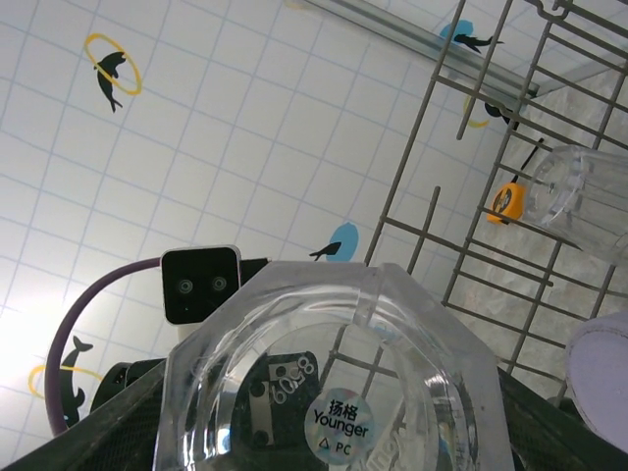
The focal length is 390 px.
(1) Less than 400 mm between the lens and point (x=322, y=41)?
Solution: no
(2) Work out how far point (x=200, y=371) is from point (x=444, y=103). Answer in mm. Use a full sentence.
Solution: The 3D distance between point (x=200, y=371) and point (x=444, y=103) comes to 704 mm.
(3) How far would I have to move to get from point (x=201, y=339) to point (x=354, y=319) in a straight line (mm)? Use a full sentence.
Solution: A straight line from point (x=201, y=339) to point (x=354, y=319) would be 34 mm long.
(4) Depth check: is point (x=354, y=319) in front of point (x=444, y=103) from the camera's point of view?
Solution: yes
